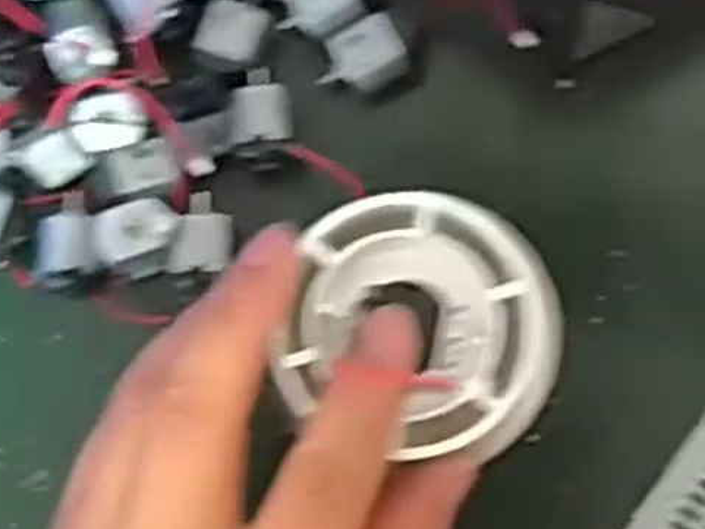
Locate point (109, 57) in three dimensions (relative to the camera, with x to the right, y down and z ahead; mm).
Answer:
(-66, -56, 310)

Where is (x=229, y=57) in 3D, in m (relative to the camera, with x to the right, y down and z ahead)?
(-0.034, -0.057, 0.321)

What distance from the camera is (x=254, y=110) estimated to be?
0.315 m

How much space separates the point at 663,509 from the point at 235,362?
14.2cm

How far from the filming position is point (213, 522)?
0.724 feet

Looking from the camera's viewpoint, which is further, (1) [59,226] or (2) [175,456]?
(1) [59,226]

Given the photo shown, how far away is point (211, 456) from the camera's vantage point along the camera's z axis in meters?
0.222

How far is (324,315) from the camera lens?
0.241 metres

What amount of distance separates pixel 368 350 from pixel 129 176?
0.375 feet

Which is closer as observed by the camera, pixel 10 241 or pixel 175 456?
pixel 175 456

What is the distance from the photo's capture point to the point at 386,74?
31.7 centimetres

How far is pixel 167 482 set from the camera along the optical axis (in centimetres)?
22.1

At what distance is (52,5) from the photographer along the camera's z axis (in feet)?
1.068

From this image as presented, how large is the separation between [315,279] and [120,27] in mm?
123

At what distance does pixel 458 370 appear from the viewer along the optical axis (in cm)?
23.9

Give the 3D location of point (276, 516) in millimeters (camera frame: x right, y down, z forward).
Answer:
(-15, 48, 220)

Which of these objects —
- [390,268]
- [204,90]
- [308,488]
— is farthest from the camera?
[204,90]

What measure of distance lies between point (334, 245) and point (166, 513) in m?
0.065

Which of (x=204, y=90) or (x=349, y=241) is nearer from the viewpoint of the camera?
(x=349, y=241)

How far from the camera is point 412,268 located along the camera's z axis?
0.817 feet

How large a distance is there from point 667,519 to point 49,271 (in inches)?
6.99

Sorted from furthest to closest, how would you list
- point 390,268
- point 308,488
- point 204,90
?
point 204,90, point 390,268, point 308,488

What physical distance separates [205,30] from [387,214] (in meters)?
0.107
